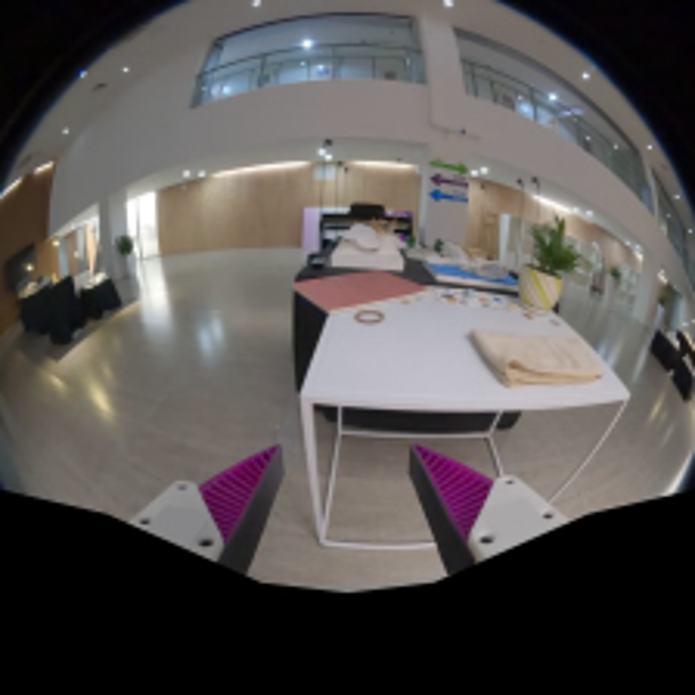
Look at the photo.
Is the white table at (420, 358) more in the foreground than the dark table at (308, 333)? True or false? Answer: true
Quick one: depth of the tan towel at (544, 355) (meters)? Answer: 0.477 meters
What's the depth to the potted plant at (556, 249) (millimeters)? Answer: 650 millimeters
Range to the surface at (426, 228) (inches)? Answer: 136.8 inches
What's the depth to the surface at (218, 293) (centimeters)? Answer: 317.5 centimeters
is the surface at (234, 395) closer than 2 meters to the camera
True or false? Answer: true
